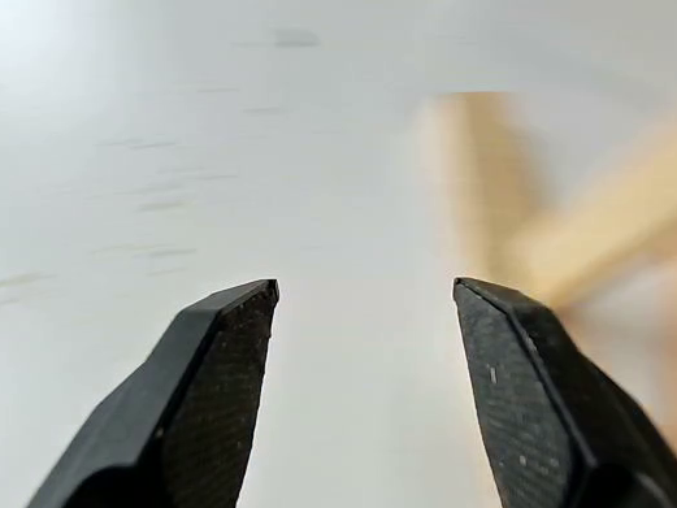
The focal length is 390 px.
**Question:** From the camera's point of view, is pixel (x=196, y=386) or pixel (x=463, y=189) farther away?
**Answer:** pixel (x=463, y=189)

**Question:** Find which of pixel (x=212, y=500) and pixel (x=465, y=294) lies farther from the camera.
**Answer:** pixel (x=465, y=294)

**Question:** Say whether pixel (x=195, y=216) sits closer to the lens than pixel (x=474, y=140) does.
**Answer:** yes

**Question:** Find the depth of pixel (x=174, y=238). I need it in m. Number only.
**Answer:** 0.147

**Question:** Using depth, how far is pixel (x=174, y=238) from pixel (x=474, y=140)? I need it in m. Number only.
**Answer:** 0.145

